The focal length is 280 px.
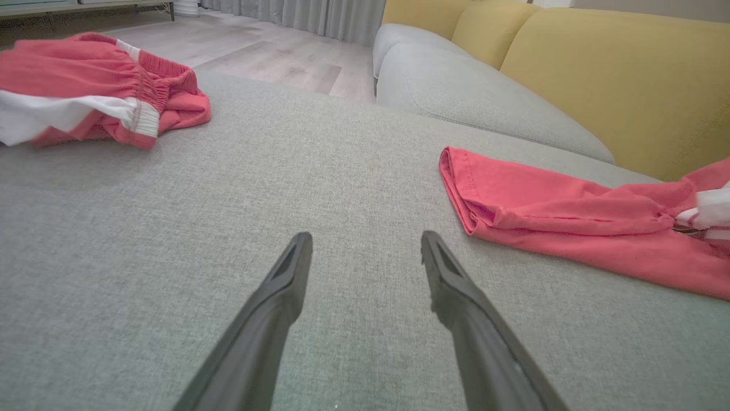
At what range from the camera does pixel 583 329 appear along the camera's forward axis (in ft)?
0.562

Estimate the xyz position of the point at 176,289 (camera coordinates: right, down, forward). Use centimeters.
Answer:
(-9.7, 3.6, 13.9)

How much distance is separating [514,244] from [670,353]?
0.123 metres

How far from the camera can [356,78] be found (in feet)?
6.488

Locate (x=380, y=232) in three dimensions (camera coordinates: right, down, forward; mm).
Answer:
(10, 9, 193)

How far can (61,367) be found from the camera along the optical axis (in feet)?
0.355

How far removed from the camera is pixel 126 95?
17.9 cm

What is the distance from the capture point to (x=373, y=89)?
6.128 feet

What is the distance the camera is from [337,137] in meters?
0.284

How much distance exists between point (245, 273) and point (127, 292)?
0.182 feet

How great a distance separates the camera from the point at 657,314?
0.192 metres

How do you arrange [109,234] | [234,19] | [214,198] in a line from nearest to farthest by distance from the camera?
[109,234]
[214,198]
[234,19]

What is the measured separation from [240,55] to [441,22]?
5.463 feet

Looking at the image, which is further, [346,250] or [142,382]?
[346,250]

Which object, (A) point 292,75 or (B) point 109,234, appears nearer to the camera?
(B) point 109,234

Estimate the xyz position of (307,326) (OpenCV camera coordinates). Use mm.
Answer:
(-30, 55, 141)

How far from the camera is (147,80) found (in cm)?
19.5

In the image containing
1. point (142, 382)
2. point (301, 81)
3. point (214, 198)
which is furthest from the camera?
point (301, 81)

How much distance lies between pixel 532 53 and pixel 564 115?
0.601 metres

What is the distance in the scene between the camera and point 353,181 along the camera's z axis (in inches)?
8.99

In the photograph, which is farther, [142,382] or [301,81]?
[301,81]

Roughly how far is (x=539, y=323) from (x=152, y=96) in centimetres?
30.5

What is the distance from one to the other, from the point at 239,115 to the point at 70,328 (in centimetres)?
22.8
